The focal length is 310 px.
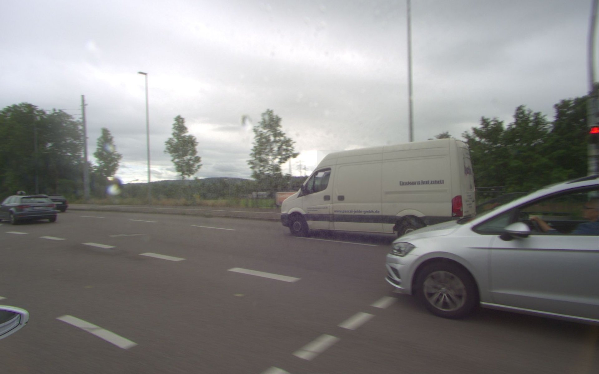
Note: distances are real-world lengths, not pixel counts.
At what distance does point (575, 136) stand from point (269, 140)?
102 feet

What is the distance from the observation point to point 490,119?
3411 centimetres

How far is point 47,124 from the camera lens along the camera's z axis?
44.9 meters

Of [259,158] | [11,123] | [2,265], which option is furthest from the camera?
[11,123]

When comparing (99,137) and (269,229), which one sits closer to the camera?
(269,229)

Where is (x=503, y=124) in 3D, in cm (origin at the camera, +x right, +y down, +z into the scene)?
(2344, -752, 3523)

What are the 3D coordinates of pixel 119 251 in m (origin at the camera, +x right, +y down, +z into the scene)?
(-4.51, 1.43, 7.66)

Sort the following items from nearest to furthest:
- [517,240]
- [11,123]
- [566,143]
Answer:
[517,240], [566,143], [11,123]

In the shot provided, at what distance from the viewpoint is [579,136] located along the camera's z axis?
30058mm

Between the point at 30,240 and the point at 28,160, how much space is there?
4949cm

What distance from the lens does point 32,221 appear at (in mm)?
15581

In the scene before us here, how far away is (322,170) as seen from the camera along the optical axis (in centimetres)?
934

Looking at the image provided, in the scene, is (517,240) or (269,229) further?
(269,229)

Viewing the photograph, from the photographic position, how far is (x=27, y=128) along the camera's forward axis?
42.9m

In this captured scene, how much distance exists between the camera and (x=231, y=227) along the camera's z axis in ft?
41.6

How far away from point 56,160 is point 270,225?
143 feet

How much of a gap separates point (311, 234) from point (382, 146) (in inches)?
131

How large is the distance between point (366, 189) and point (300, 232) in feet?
8.65

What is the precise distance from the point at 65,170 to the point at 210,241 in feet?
152

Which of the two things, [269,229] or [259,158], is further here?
[259,158]

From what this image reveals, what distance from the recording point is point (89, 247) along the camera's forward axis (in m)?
8.25

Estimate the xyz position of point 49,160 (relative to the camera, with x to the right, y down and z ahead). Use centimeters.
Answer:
(-3425, -431, 4195)

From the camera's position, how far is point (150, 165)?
29598 mm
